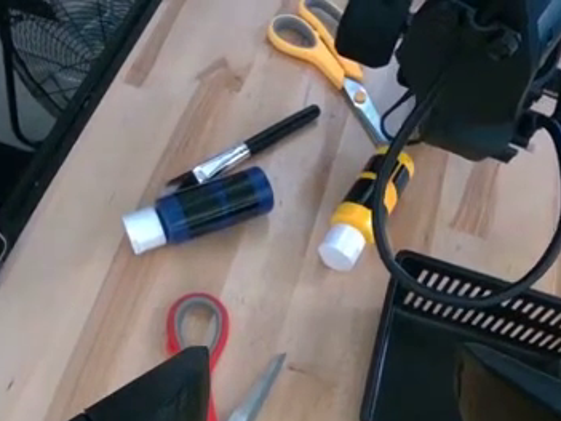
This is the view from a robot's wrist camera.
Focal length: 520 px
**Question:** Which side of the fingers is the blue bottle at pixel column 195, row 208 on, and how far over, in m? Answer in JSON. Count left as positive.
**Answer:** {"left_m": 0.075}

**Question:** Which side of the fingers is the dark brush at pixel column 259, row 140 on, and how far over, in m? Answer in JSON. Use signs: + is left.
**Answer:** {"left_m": 0.038}

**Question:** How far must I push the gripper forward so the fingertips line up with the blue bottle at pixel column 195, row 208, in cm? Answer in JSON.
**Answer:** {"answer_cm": 23.8}

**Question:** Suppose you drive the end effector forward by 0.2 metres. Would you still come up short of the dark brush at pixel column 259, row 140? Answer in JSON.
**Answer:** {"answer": true}

